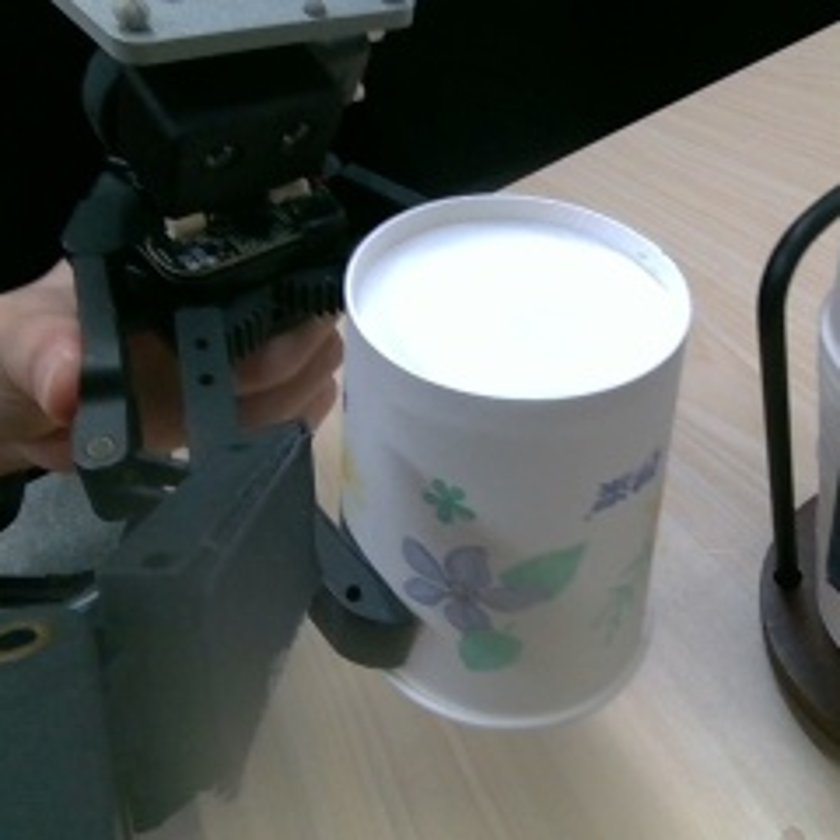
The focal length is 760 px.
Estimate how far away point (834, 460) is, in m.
0.176
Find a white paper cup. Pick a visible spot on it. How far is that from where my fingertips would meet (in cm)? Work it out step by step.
Where the fingertips would meet: at (566, 463), depth ≈ 11.2 cm
White paper cup: at (519, 306), depth ≈ 12.0 cm
Forward = object depth - fingertip depth = 12.0 - 11.2 = 0.8 cm
Right of the fingertips ≈ -0.7 cm
Down from the fingertips ≈ -2.4 cm
Distance = √(forward² + right² + down²) = √(0.8² + (-0.7)² + (-2.4)²) = 2.6 cm
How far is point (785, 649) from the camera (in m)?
0.220
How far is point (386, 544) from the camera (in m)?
0.130
